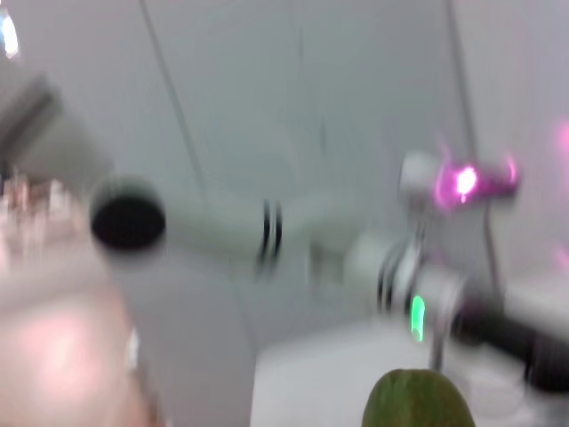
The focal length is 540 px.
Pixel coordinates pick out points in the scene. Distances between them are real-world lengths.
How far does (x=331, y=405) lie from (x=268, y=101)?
45.5 centimetres

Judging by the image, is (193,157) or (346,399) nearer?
(346,399)

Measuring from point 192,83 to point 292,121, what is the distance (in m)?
0.163

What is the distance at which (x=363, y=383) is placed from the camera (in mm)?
662

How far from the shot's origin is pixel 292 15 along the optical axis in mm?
808

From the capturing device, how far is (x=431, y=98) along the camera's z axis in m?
0.869

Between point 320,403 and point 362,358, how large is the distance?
0.305 ft

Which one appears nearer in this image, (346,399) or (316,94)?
(346,399)

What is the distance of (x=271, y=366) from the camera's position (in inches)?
29.36

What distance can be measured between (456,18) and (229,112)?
37.8 centimetres

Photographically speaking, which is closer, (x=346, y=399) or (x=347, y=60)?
(x=346, y=399)

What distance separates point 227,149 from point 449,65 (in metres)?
0.375

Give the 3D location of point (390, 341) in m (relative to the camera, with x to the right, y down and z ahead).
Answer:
(0.136, 0.170, 0.731)

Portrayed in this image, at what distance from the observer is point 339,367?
2.307 feet

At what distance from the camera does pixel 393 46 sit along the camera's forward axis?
0.839 meters

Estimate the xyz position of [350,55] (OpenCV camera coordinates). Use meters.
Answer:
(0.093, -0.247, 0.834)

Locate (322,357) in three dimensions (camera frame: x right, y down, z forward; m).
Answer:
(0.043, 0.193, 0.734)

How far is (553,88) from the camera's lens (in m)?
0.849

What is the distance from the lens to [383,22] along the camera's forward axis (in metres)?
0.827

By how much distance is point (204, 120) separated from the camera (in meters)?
0.836

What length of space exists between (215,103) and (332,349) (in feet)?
1.331
